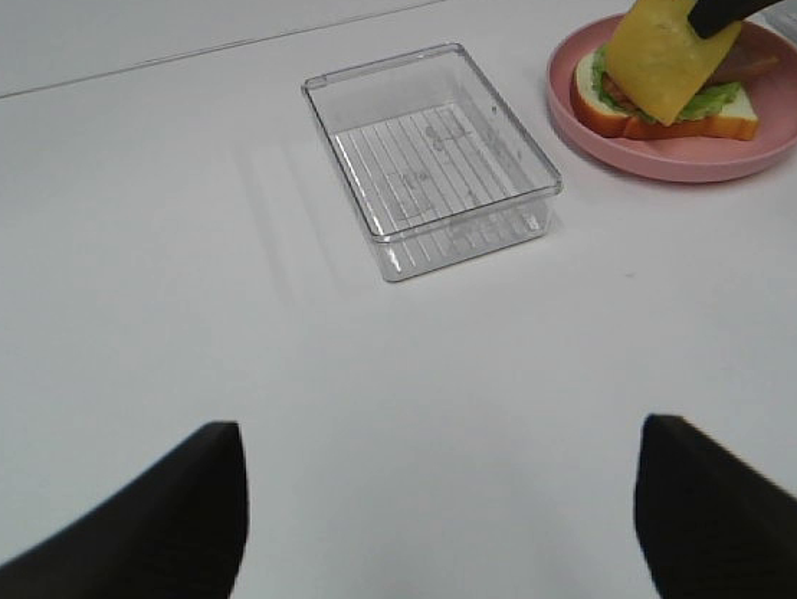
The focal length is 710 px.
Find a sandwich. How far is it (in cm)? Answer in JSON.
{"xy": [658, 82], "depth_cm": 52.3}
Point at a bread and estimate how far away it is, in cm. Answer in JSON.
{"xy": [737, 121], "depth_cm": 54.0}
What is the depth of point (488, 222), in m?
0.469
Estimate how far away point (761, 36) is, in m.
0.595
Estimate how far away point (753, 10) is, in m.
0.478
